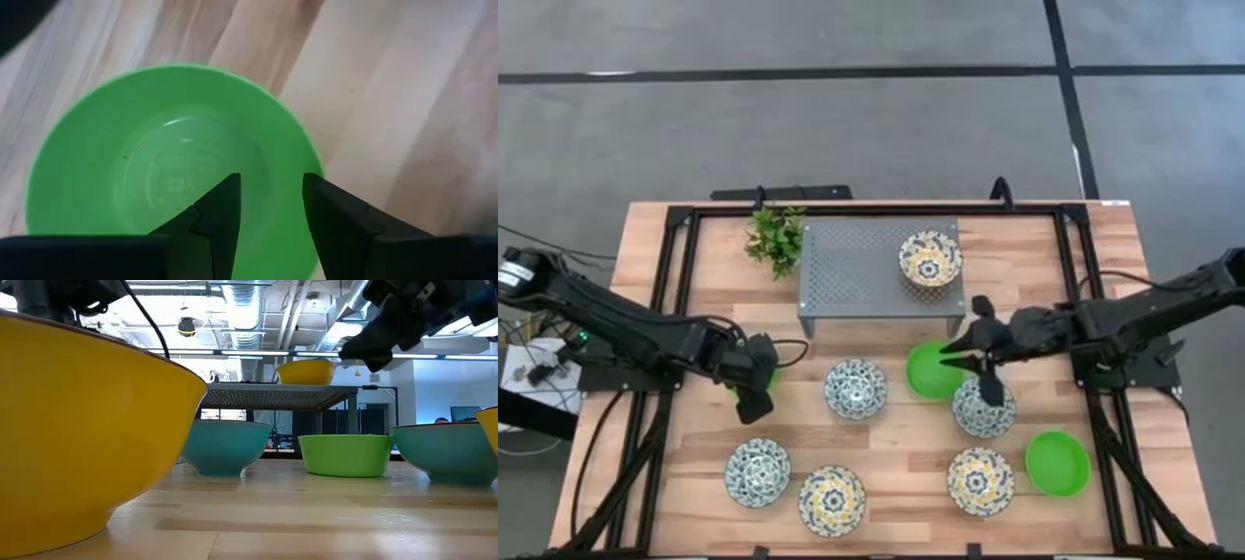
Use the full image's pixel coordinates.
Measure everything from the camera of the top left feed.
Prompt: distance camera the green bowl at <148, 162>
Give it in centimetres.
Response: It's roughly 14.0 centimetres from the lens.

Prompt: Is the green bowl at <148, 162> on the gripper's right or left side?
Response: left

